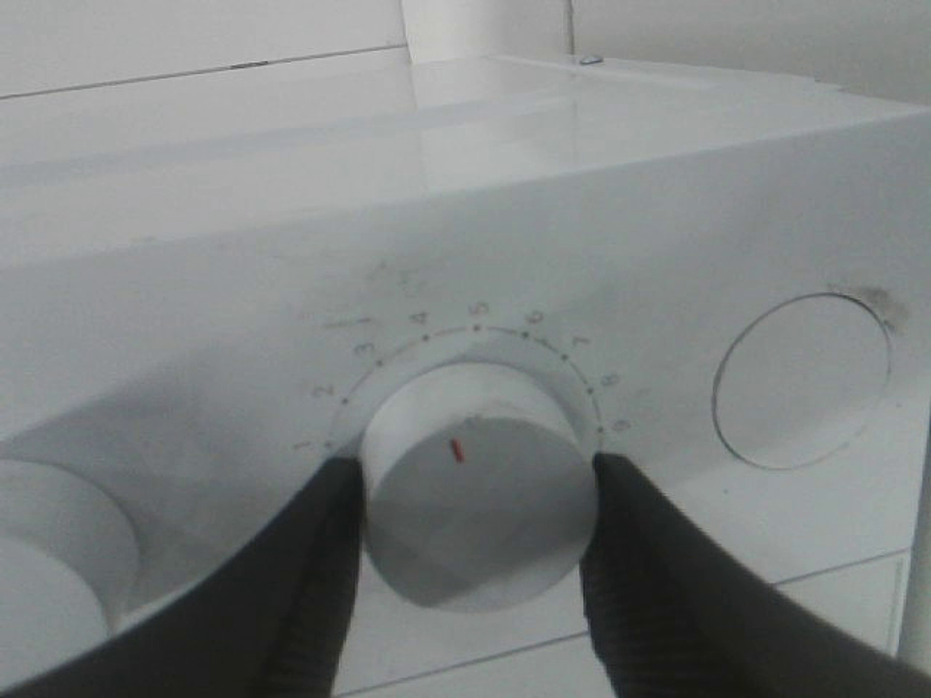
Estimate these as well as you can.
Question: In photo terms, if a rope tied to the round recessed button located at <802, 381> is pulled leftwards, does the round recessed button located at <802, 381> move away from the centre or toward the centre?
a: away from the centre
b: toward the centre
Answer: b: toward the centre

Question: If I tell someone standing where the camera is to look right of the white timer dial to find the round recessed button located at <802, 381>, is that correct advice?
a: no
b: yes
Answer: b: yes

